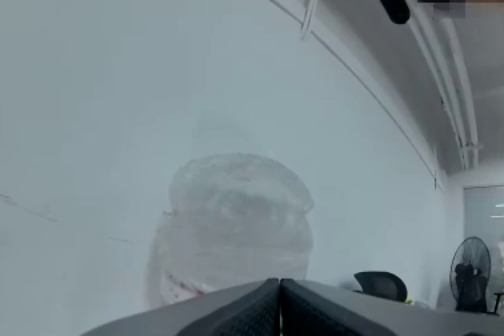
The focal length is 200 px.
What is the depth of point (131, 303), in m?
0.334
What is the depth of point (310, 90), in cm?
73.2
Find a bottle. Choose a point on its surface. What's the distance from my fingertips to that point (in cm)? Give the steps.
Where the fingertips would meet: pixel (291, 274), depth: about 11.0 cm
Bottle: pixel (238, 224), depth: about 25.4 cm
Ahead = object depth - fingertip depth = 25.4 - 11.0 = 14.4 cm
Right of the fingertips: about -6.0 cm
Down from the fingertips: about 0.1 cm
Distance = sqrt(ahead^2 + right^2 + down^2) = sqrt(14.4^2 + (-6.0)^2 + 0.1^2) = 15.6 cm
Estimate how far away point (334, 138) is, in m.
0.804
